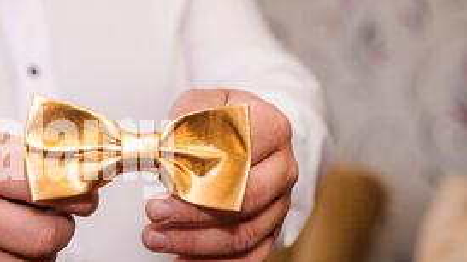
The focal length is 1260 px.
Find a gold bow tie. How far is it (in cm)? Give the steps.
Pixel: (115, 151)
Edge pixels: (26, 148), (248, 158)
Span in the image = √((248 − 26)² + (158 − 148)²) = 222 px
Physical span ≈ 11.4 cm
Distance = focal length × physical span / span in the image = 1260 × 11.4 / 222 = 64.7 cm
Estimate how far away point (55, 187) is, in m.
0.638
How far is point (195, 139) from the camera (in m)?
0.651
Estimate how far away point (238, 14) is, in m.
0.929
